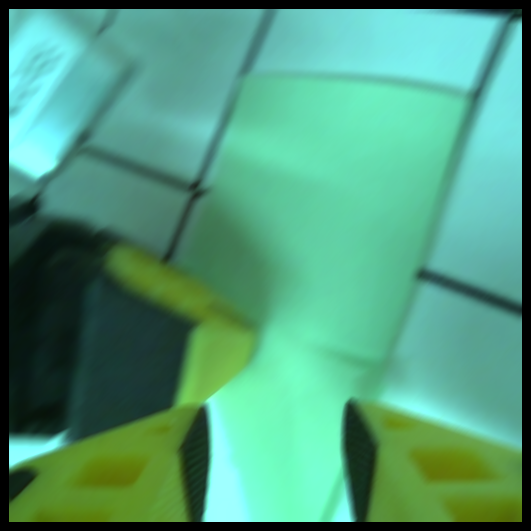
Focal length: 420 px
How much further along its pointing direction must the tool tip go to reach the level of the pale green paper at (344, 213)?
3.6 in.
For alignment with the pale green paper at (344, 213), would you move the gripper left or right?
Right.
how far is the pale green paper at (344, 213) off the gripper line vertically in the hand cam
0.7 in up.
